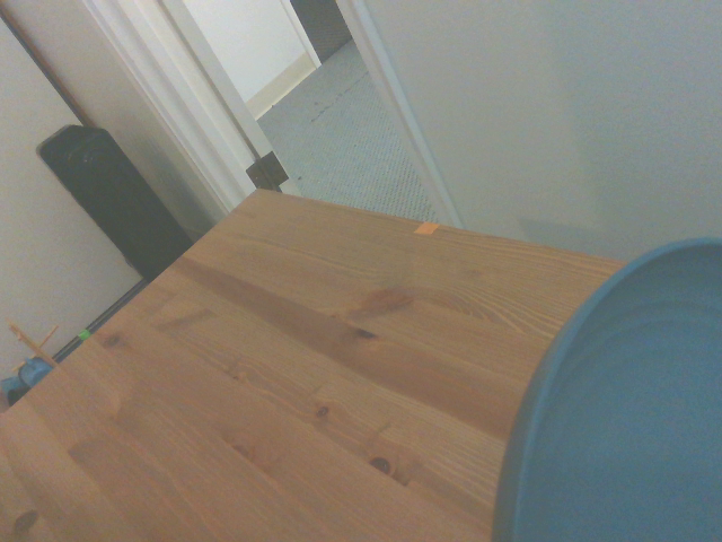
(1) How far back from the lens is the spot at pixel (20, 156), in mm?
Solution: 2076
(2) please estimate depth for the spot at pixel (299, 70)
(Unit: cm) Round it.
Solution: 330
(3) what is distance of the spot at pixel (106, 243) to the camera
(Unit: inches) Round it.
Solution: 91
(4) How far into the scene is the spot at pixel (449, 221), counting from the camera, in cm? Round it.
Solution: 118
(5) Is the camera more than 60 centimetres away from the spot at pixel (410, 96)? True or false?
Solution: true
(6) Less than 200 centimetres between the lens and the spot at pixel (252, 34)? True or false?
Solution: false
